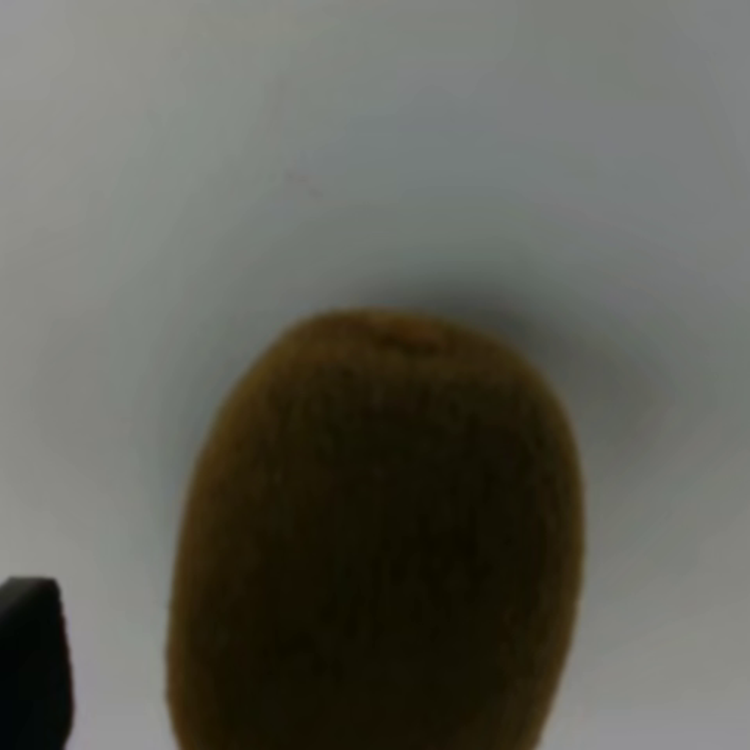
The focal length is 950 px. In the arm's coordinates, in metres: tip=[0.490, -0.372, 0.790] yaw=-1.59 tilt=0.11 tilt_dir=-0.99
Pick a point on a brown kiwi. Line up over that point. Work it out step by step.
Brown kiwi: at (383, 530)
Going straight down, the gripper lands at: (420, 616)
Error right in the image ~ -0.004 m
Error up in the image ~ 0.011 m
Image right, in the arm's axes = (cos(yaw), sin(yaw)) = (cos(-1.59), sin(-1.59)) = (-0.019, -1.000)
Image up, in the arm's axes = (-sin(yaw), cos(yaw)) = (1.000, -0.019)
Move = error right * image right + error up * image up = -0.004 * (-0.019, -1.000) + 0.011 * (1.000, -0.019) = (0.011, 0.004) m
New position = tip + move = (0.490, -0.372) + (0.011, 0.004) = (0.501, -0.368) m
Length of the move = sqrt(0.011**2 + 0.004**2) = 0.012 m
Already lined up (within 0.02 m)? 0.012 < 0.02, so yes
